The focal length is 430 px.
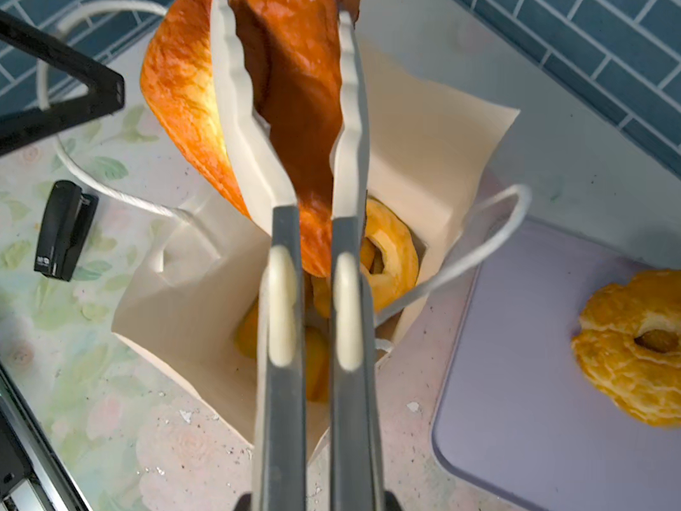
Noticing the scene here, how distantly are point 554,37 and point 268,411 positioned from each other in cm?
63.7

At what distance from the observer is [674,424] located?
1.304 feet

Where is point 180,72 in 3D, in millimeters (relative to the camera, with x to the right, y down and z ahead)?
(-59, -62, 155)

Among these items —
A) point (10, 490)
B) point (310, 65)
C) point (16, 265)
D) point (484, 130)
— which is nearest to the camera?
point (310, 65)

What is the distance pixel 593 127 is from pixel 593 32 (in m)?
0.102

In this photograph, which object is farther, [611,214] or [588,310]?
[611,214]

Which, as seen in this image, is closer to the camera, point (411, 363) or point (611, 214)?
point (411, 363)

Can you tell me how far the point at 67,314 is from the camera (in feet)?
1.537

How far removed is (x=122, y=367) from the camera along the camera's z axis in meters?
0.453

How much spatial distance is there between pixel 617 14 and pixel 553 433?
42.8cm

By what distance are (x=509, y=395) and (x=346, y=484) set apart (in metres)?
0.423

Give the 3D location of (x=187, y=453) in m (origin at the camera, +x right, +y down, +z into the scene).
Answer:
(-0.158, 0.192, 0.428)

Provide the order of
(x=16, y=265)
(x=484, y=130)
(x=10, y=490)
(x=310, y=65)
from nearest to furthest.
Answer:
1. (x=310, y=65)
2. (x=484, y=130)
3. (x=10, y=490)
4. (x=16, y=265)

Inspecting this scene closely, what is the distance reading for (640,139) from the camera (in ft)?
1.878

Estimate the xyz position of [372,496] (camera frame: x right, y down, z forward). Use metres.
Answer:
(0.005, 0.040, 0.075)

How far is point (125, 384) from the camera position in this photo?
1.467ft

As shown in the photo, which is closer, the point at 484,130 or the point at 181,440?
the point at 484,130

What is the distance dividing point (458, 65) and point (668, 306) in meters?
0.362

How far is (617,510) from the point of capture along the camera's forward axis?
42.1 centimetres

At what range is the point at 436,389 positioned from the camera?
0.453 m

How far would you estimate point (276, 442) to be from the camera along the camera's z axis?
7.8 cm

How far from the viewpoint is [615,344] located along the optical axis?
428 millimetres

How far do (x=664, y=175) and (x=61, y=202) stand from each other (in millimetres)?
701
